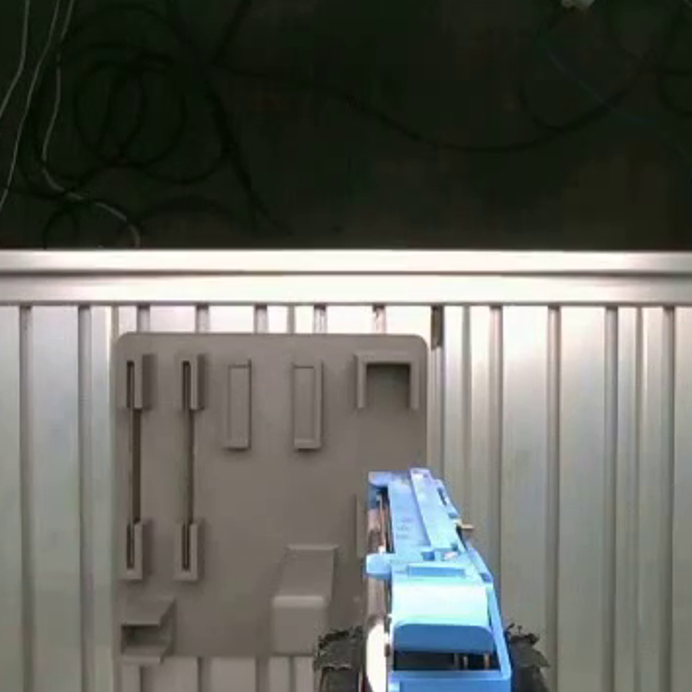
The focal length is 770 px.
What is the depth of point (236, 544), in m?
0.52
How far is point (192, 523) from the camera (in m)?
0.50
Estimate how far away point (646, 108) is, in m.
1.34
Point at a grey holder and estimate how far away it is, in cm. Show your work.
Pixel: (252, 437)
Endpoints: (269, 336), (269, 653)
Size in the image = 653 - 336 = 317 px
Real size ~ 21.4 cm
Distance = focal length * real size / size in the image = 770 * 21.4 / 317 = 52.0 cm
